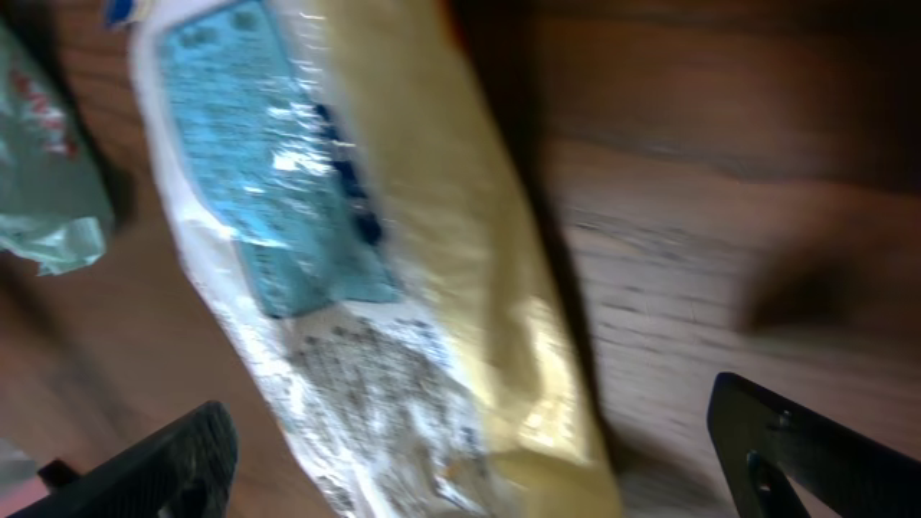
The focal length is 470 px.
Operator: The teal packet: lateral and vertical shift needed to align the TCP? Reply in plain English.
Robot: For the TCP to aim directly at the teal packet, the required in-plane correction is 0.170 meters left and 0.008 meters up.
